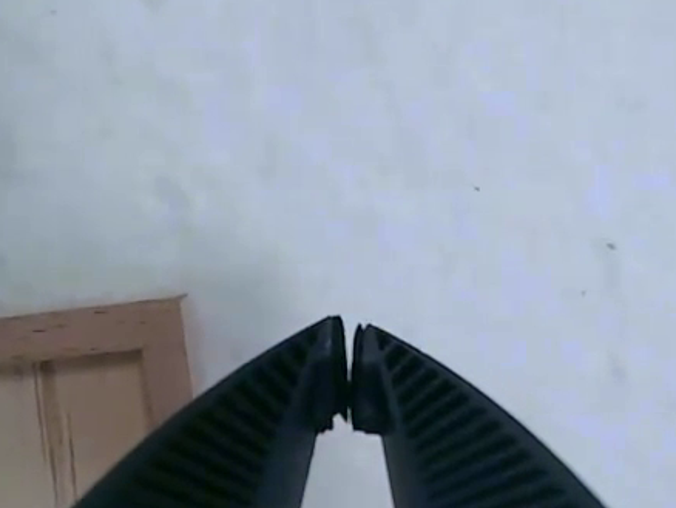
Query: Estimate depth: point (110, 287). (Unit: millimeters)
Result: 162 millimeters.
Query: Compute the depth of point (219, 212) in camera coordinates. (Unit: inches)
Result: 6.3 inches.
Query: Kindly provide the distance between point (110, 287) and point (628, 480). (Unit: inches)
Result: 5.0 inches.
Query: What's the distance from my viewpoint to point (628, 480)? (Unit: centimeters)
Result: 15.9 centimeters.
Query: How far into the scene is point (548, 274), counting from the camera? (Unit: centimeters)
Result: 15.7 centimeters.
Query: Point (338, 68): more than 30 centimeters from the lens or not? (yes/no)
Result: No.
